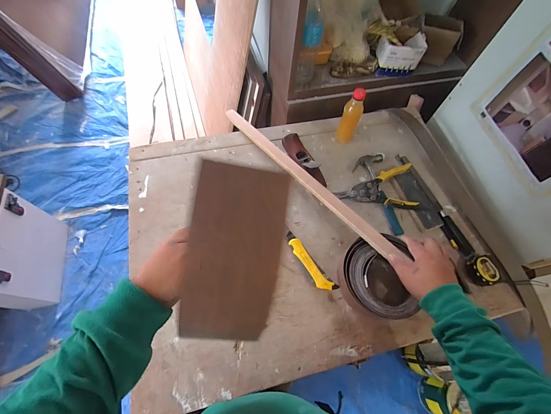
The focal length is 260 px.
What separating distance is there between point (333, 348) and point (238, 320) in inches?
19.28

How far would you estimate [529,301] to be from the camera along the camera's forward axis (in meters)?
0.621

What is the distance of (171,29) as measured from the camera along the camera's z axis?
2124 mm

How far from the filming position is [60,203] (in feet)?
4.676

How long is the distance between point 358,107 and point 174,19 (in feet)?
7.433

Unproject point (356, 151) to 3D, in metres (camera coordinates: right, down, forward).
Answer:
(0.249, -0.169, 0.805)

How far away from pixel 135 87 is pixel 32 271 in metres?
1.322

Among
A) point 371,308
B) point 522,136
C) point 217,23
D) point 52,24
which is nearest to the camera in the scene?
point 371,308

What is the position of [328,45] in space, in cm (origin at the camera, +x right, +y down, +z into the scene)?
(17.5, -53.1, 86.3)

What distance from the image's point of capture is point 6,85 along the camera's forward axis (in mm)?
1763

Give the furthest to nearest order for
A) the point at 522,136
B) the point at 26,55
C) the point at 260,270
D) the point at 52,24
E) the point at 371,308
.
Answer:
1. the point at 52,24
2. the point at 26,55
3. the point at 522,136
4. the point at 371,308
5. the point at 260,270

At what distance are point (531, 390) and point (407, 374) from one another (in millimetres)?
1049

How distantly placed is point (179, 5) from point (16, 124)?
1.563 m

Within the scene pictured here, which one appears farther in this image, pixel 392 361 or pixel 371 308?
pixel 392 361

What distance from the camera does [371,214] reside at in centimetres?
70.1

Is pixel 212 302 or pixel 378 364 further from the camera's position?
pixel 378 364

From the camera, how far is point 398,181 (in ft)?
2.425

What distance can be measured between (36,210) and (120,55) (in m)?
1.384

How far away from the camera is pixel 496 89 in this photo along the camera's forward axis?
0.685m

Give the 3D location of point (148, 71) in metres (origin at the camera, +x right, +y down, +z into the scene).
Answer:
(-0.918, -0.977, 1.897)

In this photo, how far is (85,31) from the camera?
2.008 metres

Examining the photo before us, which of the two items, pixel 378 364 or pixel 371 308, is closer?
pixel 371 308

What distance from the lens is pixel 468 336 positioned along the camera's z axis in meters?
0.374
